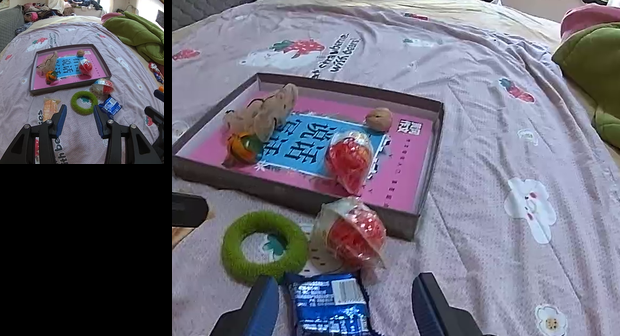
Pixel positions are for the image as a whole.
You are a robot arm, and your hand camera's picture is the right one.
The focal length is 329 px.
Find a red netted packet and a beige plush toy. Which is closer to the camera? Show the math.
Red netted packet: at (347, 156), depth ≈ 31.9 cm
Beige plush toy: at (265, 112), depth ≈ 38.6 cm
Comparison: 31.9 < 38.6
Closer to the camera: red netted packet
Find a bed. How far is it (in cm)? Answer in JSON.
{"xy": [484, 156], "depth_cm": 39.9}
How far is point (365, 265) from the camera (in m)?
0.25
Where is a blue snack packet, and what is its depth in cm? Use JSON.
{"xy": [331, 313], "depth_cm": 22.3}
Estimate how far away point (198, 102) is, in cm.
47.9
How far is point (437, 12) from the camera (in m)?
1.00
